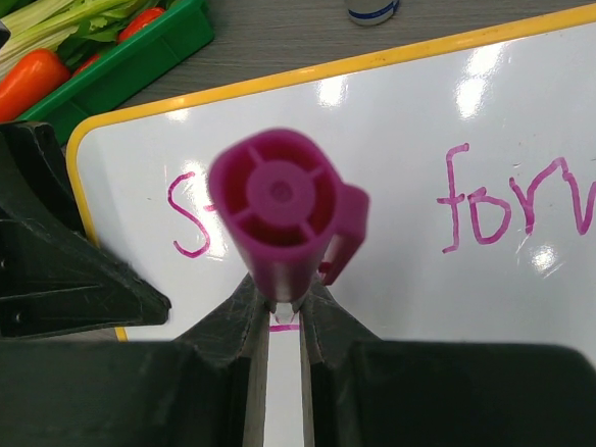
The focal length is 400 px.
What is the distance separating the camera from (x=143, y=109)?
19.8cm

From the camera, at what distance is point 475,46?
0.522ft

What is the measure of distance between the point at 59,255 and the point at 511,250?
0.210 metres

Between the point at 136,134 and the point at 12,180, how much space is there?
0.061 meters

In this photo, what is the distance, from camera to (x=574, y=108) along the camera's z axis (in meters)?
0.155

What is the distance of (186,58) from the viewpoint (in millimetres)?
459

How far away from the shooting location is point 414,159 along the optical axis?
174mm

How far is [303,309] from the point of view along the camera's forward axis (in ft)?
0.343

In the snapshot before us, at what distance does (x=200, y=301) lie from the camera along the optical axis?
0.215 metres

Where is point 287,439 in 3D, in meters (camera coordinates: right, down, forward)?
(-0.006, 0.122, 0.223)

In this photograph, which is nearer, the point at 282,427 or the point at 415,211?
the point at 415,211

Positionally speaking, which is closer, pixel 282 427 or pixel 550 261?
pixel 550 261

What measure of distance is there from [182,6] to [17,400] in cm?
44.7

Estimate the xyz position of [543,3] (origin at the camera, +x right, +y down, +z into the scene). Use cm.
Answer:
(21.2, -19.0, 34.8)

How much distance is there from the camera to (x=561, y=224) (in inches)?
6.53

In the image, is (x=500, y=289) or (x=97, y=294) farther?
(x=97, y=294)

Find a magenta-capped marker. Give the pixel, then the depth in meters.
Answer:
(283,215), 0.054 meters

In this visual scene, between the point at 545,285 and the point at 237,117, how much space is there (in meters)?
0.157
